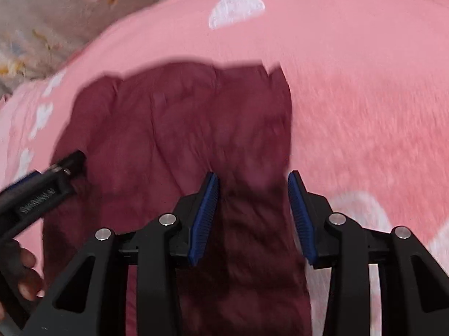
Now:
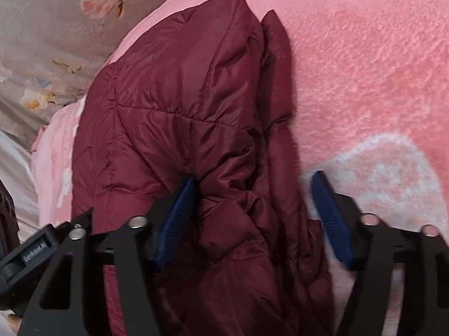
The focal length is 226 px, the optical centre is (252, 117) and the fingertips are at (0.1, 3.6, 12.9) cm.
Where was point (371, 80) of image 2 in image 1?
[353, 150]
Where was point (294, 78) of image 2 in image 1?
[291, 134]
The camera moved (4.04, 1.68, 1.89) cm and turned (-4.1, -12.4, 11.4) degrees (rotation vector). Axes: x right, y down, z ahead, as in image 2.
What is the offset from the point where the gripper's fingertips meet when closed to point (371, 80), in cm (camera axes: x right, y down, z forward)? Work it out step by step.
In image 1: (353, 150)
Lens distortion: significant, but it mostly cancels in the depth
Corrected for the turn = (353, 150) rotated by (4.1, 12.4, -11.4) degrees = (422, 109)
Disparity in x = 422 − 371 = 51 px
Pixels from centre = 422 − 252 = 170 px
Depth = (focal length × move right − pixels from centre × move ahead) / disparity = (226 × 4.04 − 170 × 1.89) / 51 = (913.04 − 321.3) / 51 = 591.74 / 51 = 11.6 cm
Right of the camera ≈ 6.8 cm
Down from the camera ≈ -2.1 cm
Offset = (right, down, depth) − fingertips = (6.8, -2.1, 11.6) − (0.1, 3.6, 12.9) = (6.7, -5.7, -1.3) cm
If I closed now, would that point be between the fingertips? no
